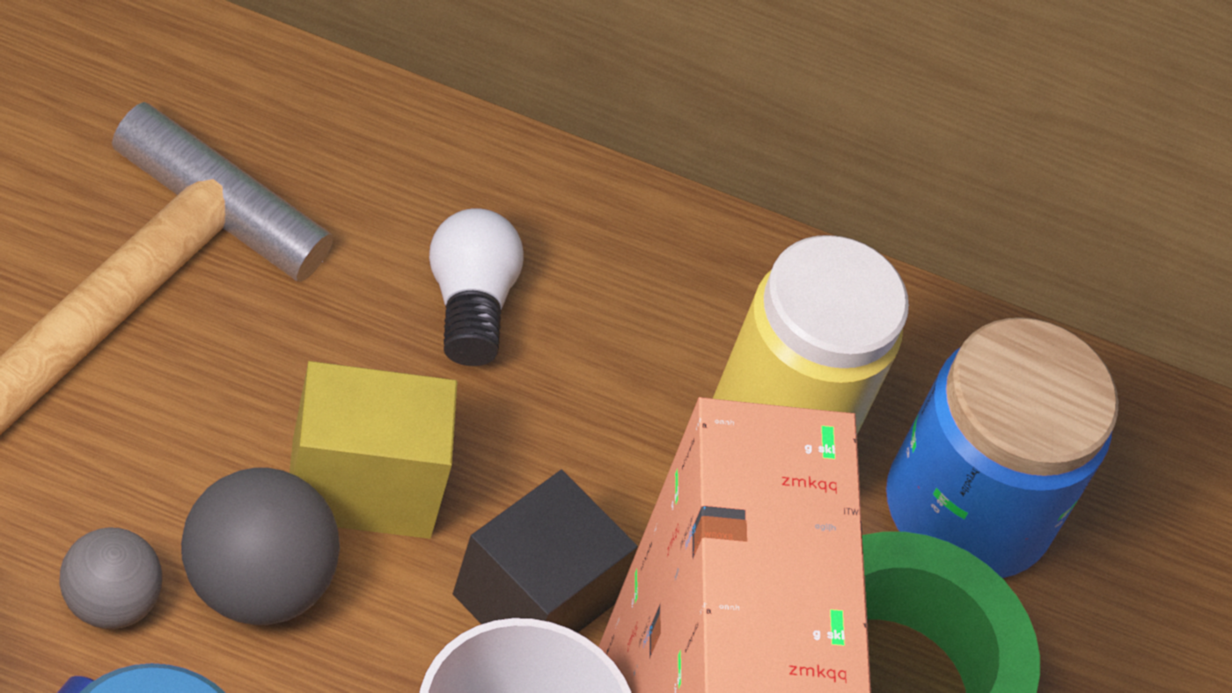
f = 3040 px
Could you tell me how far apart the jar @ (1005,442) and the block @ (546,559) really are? 0.2 m
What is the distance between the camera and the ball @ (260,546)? 1.3 m
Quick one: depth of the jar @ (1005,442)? 1.3 m
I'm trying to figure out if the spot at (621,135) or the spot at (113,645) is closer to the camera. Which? The spot at (113,645)
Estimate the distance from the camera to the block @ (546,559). 1.3 m
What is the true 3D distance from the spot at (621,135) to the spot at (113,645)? 1.2 m
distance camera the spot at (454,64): 2.5 m
